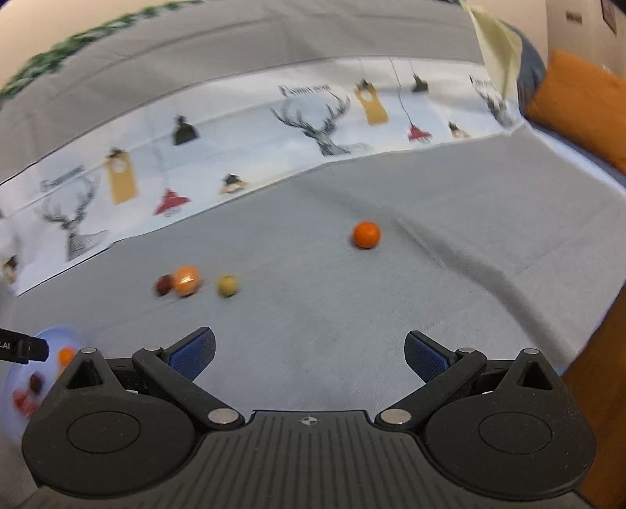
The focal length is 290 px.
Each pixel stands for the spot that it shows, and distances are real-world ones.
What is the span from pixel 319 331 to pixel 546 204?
19.37 inches

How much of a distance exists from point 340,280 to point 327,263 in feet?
0.12

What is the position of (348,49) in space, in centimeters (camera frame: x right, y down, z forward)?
(9.3, -52.7, 58.3)

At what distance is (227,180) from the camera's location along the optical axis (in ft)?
1.90

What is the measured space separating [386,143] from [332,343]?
0.55m

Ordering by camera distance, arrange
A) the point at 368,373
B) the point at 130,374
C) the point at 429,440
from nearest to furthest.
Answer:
the point at 429,440
the point at 130,374
the point at 368,373

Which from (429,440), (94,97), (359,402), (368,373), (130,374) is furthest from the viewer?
(94,97)

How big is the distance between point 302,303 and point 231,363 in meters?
0.10

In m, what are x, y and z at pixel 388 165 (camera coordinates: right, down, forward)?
(0.157, -0.198, 0.562)

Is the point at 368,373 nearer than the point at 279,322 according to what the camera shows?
Yes

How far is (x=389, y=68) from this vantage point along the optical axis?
0.62 meters

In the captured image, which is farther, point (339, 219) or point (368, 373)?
point (339, 219)

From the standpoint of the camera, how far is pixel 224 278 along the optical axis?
35.1cm

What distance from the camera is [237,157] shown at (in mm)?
597

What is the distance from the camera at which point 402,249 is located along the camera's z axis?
372 mm

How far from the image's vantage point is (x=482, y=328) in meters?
0.26

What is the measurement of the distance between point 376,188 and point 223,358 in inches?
14.77

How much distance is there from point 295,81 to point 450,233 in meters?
0.49

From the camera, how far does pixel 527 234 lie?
363 mm

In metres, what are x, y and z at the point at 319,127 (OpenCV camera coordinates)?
(0.020, -0.315, 0.630)

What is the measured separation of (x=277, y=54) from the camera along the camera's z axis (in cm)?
54.7

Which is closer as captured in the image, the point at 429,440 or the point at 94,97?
the point at 429,440

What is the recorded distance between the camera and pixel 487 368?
0.08 m
